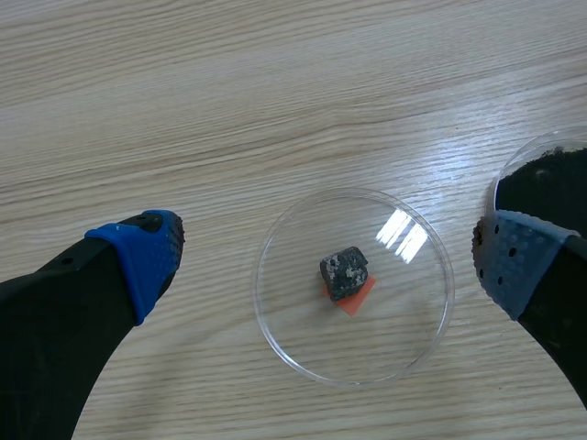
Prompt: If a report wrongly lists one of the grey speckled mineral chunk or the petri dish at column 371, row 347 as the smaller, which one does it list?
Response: The petri dish

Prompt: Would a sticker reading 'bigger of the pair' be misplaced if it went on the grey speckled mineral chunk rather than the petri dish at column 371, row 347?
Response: Yes

